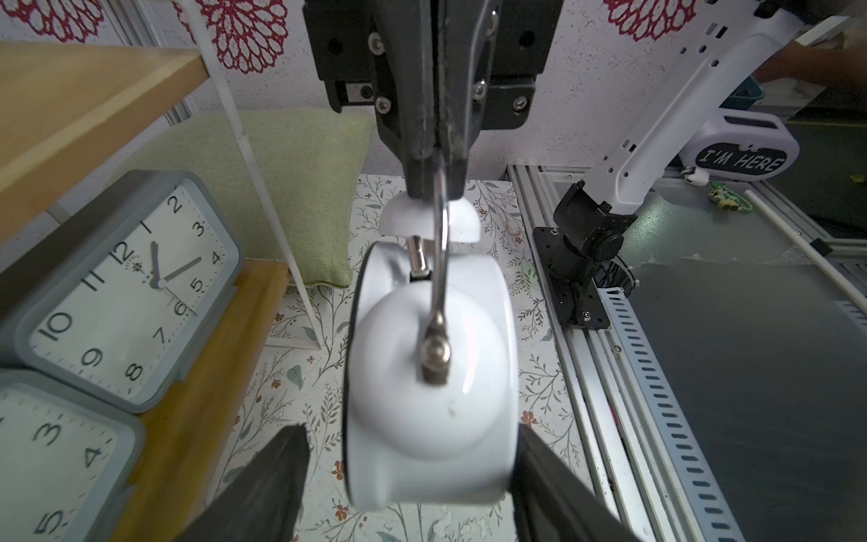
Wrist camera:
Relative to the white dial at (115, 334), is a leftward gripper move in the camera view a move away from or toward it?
toward
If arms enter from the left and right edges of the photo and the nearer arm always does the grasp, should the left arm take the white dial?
yes
